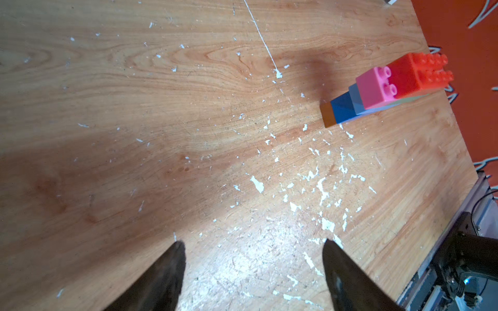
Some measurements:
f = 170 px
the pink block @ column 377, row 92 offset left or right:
Right 0.118 metres
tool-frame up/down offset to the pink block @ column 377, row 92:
Up 0.060 metres
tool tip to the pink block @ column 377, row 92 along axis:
0.107 metres
